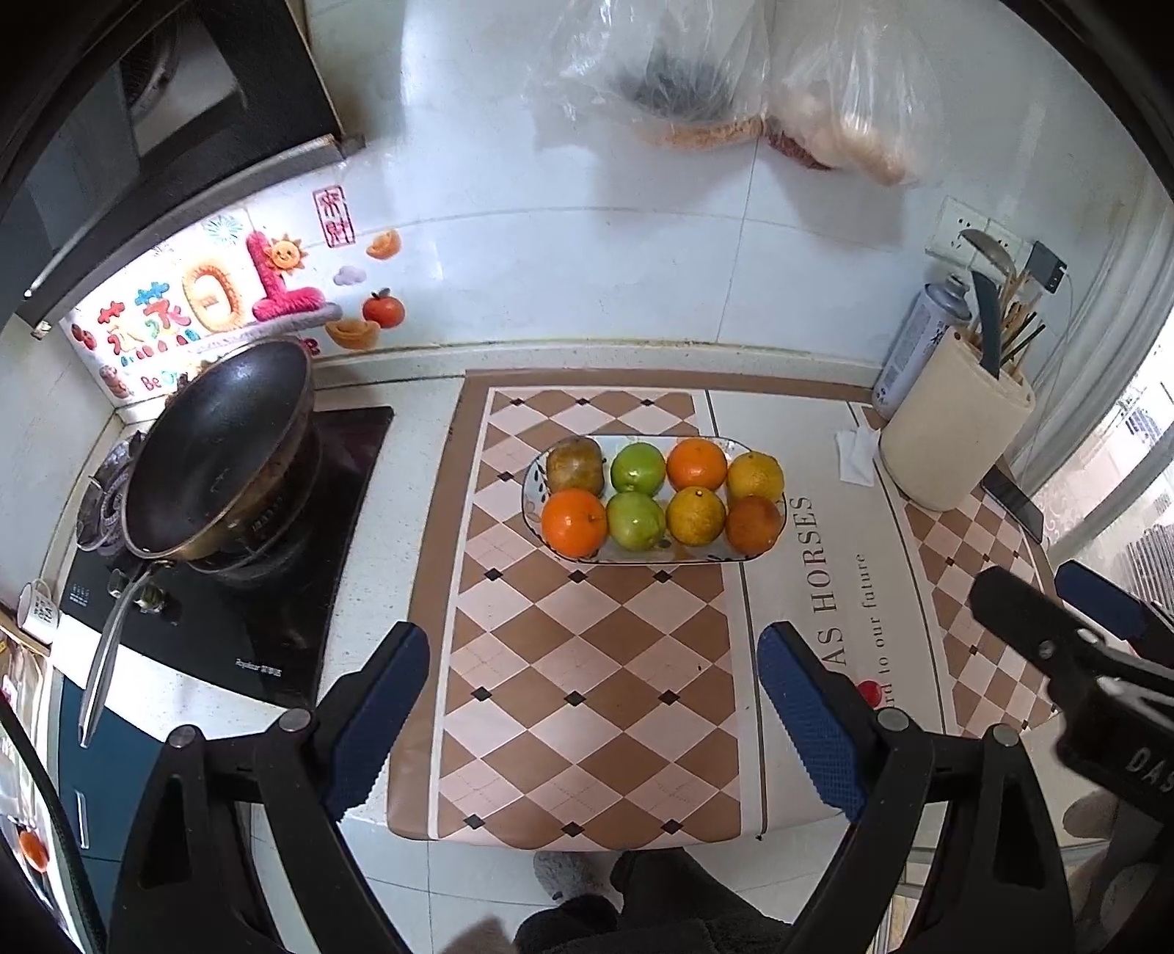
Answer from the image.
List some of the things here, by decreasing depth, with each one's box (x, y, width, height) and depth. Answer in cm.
orange fruit: [666, 437, 61, 54], 44.4 cm
green apple: [610, 443, 56, 54], 44.0 cm
brown round fruit: [546, 437, 59, 59], 42.7 cm
yellow round fruit: [726, 451, 58, 52], 42.3 cm
green apple: [607, 491, 59, 61], 40.8 cm
yellow round fruit: [666, 487, 60, 60], 40.6 cm
spray can: [872, 274, 99, 144], 40.2 cm
orange fruit: [541, 489, 67, 69], 39.5 cm
orange fruit: [725, 495, 59, 62], 38.6 cm
beige utensil holder: [880, 329, 155, 182], 38.1 cm
black cooktop: [62, 407, 331, 300], 37.5 cm

